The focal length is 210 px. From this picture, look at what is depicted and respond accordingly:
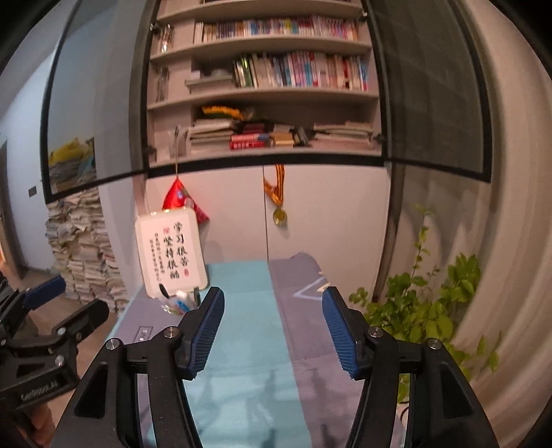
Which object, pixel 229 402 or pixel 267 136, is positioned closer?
pixel 229 402

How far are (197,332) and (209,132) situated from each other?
2.853 feet

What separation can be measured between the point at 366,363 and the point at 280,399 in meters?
0.306

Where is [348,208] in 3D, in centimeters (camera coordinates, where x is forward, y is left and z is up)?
(83.6, -30.9, 11.2)

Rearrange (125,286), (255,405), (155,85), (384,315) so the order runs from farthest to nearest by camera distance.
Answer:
(125,286) → (155,85) → (384,315) → (255,405)

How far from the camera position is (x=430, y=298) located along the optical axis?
0.577 meters

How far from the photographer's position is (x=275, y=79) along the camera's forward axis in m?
0.770

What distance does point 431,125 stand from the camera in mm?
497

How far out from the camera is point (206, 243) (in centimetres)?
87.9

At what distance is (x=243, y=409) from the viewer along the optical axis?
252mm

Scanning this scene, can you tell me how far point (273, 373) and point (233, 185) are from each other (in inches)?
26.07

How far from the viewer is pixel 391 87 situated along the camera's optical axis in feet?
2.056

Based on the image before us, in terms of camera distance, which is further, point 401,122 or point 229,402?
point 401,122

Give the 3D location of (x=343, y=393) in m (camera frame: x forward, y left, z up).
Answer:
(0.271, -0.115, -0.264)

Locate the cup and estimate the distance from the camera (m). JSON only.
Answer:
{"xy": [179, 304], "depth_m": 0.331}

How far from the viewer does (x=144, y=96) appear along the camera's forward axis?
639 mm

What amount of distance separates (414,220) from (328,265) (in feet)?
1.434

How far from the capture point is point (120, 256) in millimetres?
834
